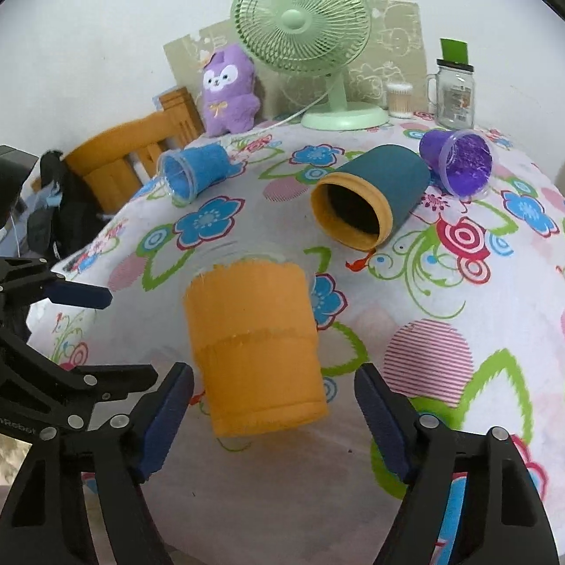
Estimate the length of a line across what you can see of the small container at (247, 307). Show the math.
True span ≈ 5.6 cm
Edge pixels: (191, 346), (316, 328)
Apparent span = √((316 - 191)² + (346 - 328)²) = 126 px
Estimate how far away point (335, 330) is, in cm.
16.3
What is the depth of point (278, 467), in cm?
11.9
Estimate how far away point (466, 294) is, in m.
0.152
